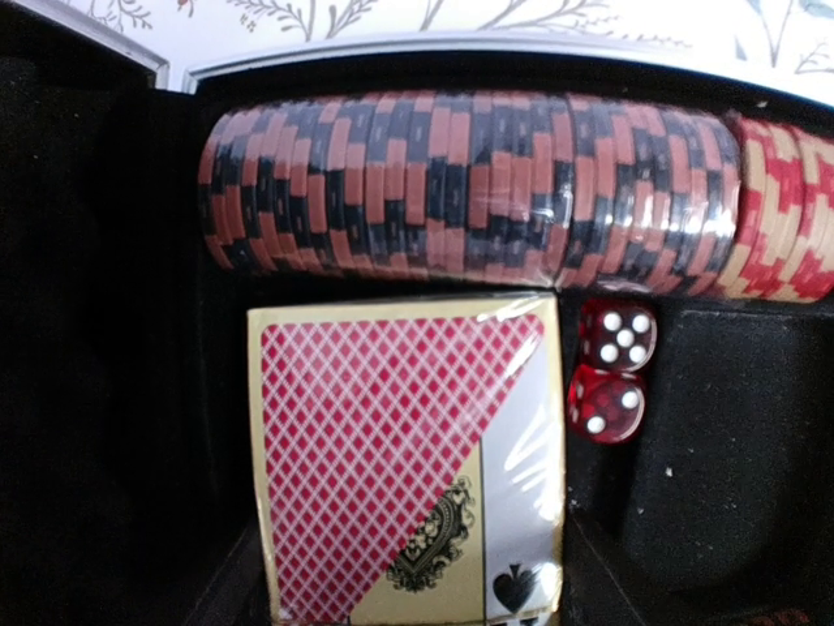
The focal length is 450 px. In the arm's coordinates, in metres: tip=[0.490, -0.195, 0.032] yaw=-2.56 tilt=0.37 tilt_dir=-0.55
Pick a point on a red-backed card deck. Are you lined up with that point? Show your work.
Red-backed card deck: at (409, 433)
Going straight down, the gripper lands at: (415, 532)
Gap right in the picture ≈ 0.000 m
Gap up in the picture ≈ 0.030 m
Picture right, in the arm's axes = (cos(yaw), sin(yaw)) = (cos(-2.56), sin(-2.56)) = (-0.836, -0.549)
Picture up, in the arm's axes = (-sin(yaw), cos(yaw)) = (0.549, -0.836)
Move = gap right × picture right + gap up × picture up = 0.000 × (-0.836, -0.549) + 0.030 × (0.549, -0.836) = (0.016, -0.025) m
Goal = tip + move = (0.490, -0.195) + (0.016, -0.025) = (0.506, -0.220) m
Length of the move = √(0.016² + (-0.025)²) = 0.030 m
Lined up (within 0.02 m)? 0.030 ≥ 0.02, so no
